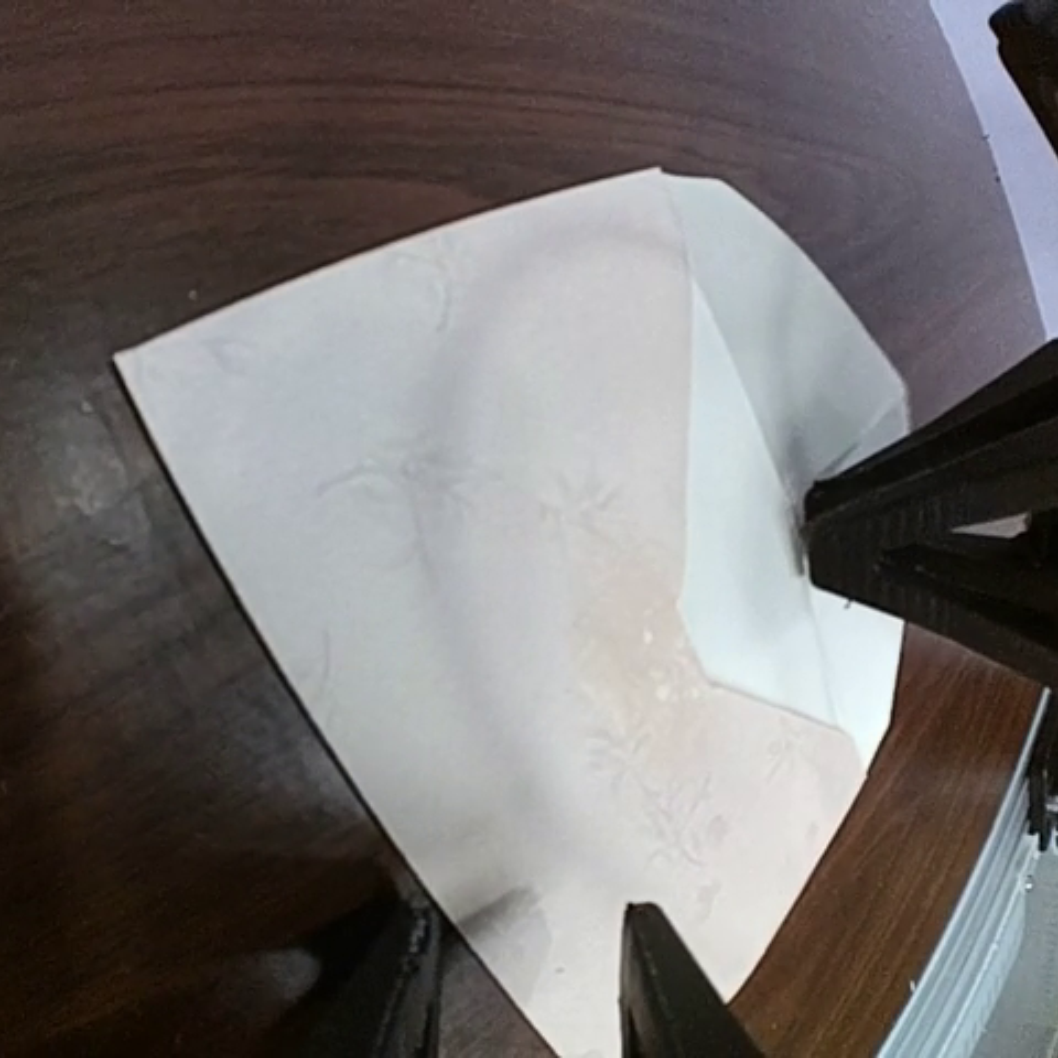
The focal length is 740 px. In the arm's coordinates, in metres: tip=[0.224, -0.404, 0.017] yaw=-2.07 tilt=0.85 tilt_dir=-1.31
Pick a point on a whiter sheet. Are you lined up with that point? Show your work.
Whiter sheet: at (461, 452)
Spot straight below the gripper: (480, 913)
Error right in the picture ≈ -0.005 m
Error up in the picture ≈ 0.068 m
Picture right, in the arm's axes = (cos(yaw), sin(yaw)) = (cos(-2.07), sin(-2.07)) = (-0.479, -0.878)
Picture up, in the arm's axes = (-sin(yaw), cos(yaw)) = (0.878, -0.479)
Move = error right × picture right + error up × picture up = -0.005 × (-0.479, -0.878) + 0.068 × (0.878, -0.479) = (0.062, -0.028) m
Target = tip + move = (0.224, -0.404) + (0.062, -0.028) = (0.286, -0.432) m
Distance to move = √(0.062² + (-0.028)²) = 0.068 m
Lined up (within 0.02 m)? 0.068 ≥ 0.02, so no
